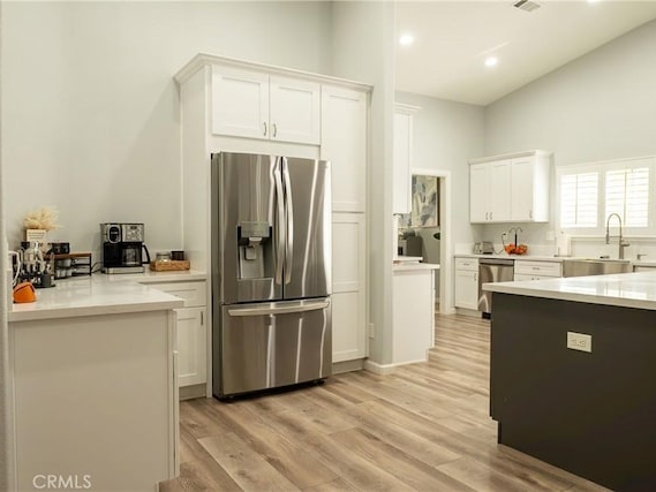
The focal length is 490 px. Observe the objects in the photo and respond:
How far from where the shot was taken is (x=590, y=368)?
2.23 metres

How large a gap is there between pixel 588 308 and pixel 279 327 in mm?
2054

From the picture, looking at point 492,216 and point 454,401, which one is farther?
point 492,216

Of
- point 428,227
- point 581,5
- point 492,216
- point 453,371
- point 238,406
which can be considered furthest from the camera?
point 428,227

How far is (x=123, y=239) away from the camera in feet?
11.8

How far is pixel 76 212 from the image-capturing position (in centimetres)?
359

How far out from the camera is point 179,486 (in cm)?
224

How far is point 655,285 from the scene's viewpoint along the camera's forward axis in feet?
8.33

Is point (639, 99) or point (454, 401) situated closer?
point (454, 401)

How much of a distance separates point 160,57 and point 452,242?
4740 mm

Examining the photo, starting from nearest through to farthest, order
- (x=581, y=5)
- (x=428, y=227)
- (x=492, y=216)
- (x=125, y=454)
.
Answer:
(x=125, y=454)
(x=581, y=5)
(x=492, y=216)
(x=428, y=227)

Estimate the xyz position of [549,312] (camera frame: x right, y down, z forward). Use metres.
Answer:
(1.09, 0.33, 2.41)

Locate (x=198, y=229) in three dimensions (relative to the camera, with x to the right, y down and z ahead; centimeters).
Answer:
(-94, -12, 362)

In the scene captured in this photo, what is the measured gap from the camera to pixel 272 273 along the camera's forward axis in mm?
3533

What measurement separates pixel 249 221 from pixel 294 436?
1.44 metres

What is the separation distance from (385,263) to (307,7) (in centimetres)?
248

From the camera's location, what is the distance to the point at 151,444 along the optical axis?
208cm

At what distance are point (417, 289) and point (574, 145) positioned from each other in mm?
3466

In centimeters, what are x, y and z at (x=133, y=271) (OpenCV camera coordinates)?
(-138, 18, 353)

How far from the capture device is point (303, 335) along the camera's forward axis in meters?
3.67

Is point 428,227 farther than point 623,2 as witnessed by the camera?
Yes

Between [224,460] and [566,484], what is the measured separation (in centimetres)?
164

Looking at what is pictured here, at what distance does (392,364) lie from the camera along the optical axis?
13.6 ft
